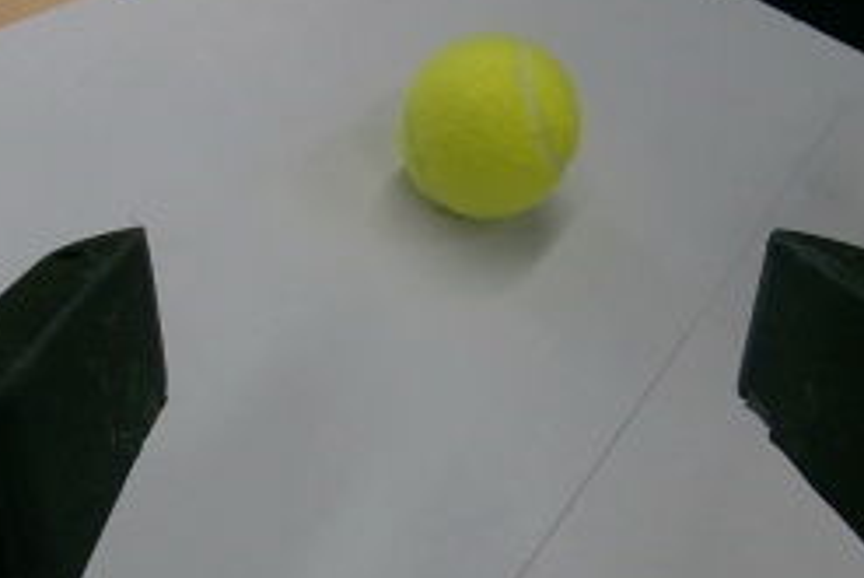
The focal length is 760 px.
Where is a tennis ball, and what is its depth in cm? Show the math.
Location: (491, 117)
Endpoints: (441, 201), (538, 46)
Size in the image = √((538 - 441)² + (201 - 46)²) = 183 px
Real size ≈ 6.3 cm
Distance = focal length × real size / size in the image = 760 × 6.3 / 183 = 26.2 cm
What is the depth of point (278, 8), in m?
0.367
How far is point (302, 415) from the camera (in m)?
0.237
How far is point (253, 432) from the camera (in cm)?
23.0
